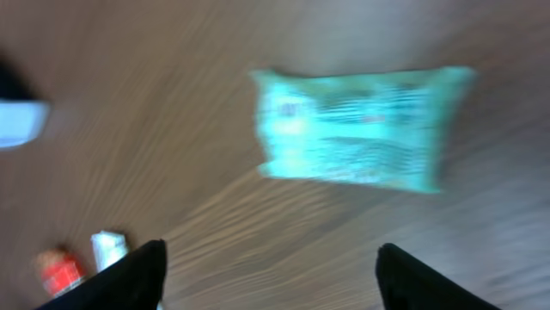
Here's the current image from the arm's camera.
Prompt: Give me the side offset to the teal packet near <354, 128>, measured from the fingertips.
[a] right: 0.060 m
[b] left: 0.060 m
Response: [a] right: 0.060 m

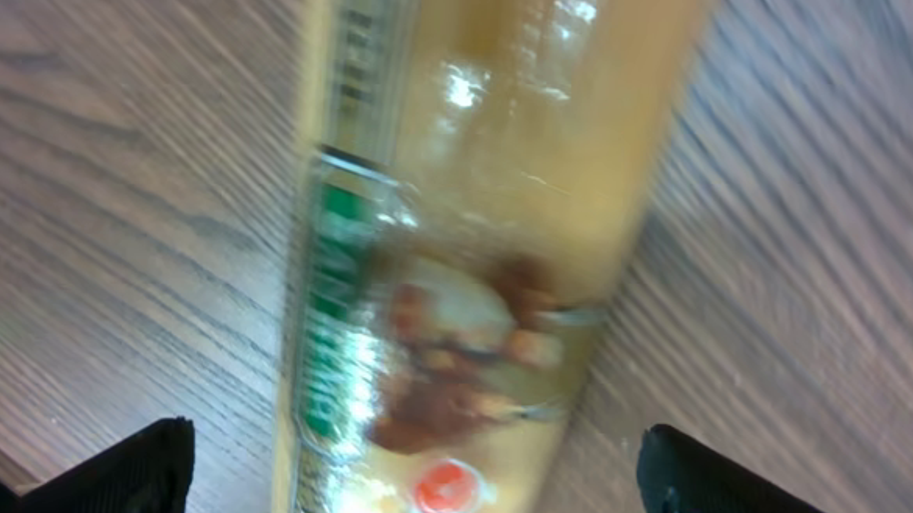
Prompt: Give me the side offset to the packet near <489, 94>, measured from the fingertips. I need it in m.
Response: right: 0.014 m

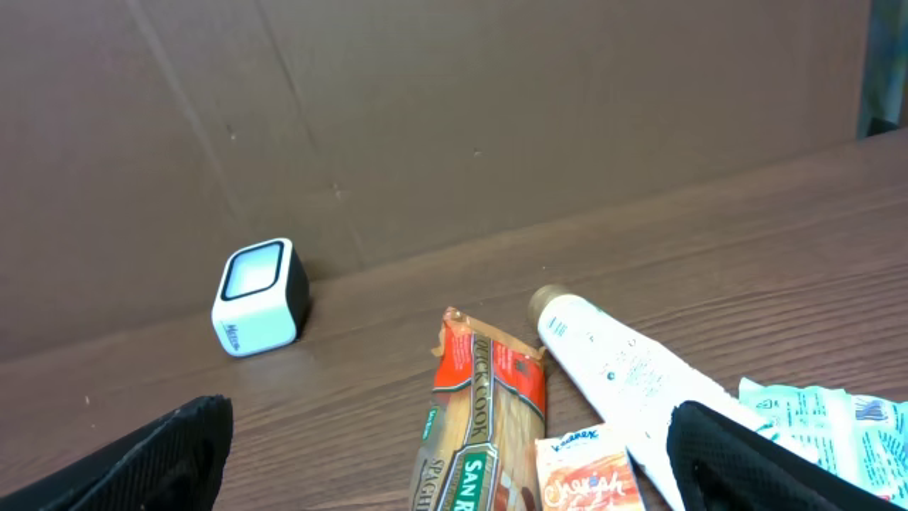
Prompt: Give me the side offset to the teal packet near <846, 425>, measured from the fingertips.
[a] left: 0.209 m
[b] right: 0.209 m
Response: [b] right: 0.209 m

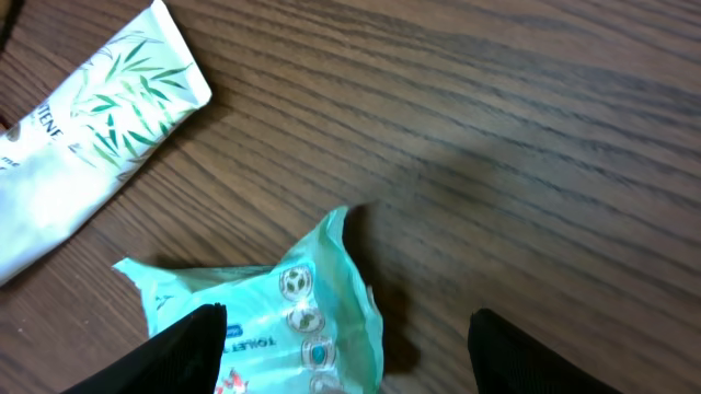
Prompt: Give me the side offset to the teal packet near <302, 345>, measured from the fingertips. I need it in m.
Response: left: 0.016 m

